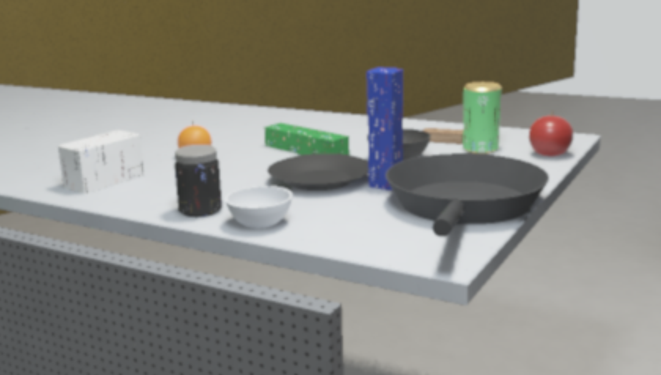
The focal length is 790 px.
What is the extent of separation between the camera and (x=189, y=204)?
46.28 inches

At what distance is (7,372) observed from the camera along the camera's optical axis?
0.855 meters

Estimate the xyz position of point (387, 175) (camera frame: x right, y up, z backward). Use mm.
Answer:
(87, 18, -1215)

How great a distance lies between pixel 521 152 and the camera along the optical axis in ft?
4.847

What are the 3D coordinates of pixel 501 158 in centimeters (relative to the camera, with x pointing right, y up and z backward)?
(27.4, 4.7, -129.1)

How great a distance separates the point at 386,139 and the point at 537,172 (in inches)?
9.25

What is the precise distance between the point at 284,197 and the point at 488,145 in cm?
47.1

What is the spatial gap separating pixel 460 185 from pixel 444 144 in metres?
0.272

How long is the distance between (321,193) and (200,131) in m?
0.327

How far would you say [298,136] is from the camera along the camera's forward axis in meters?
1.499

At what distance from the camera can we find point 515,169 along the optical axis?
4.163 ft

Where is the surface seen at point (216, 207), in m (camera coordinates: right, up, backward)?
(-0.173, -0.030, -1.191)

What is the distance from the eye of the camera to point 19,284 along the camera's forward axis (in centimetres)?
79.8

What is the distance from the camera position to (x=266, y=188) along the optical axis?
1189 mm

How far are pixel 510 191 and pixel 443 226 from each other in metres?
0.349

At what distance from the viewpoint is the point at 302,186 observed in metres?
1.284

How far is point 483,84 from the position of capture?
57.96 inches
